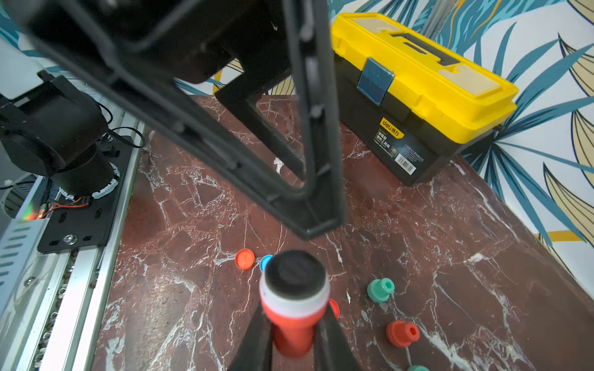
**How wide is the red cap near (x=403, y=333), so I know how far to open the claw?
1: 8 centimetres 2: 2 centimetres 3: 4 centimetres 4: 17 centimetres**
3

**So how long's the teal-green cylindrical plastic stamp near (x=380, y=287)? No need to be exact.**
4 centimetres

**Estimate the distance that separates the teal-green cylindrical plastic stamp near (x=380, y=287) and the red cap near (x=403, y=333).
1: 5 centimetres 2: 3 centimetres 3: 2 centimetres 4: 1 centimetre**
1

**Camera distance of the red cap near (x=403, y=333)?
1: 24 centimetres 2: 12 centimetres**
1

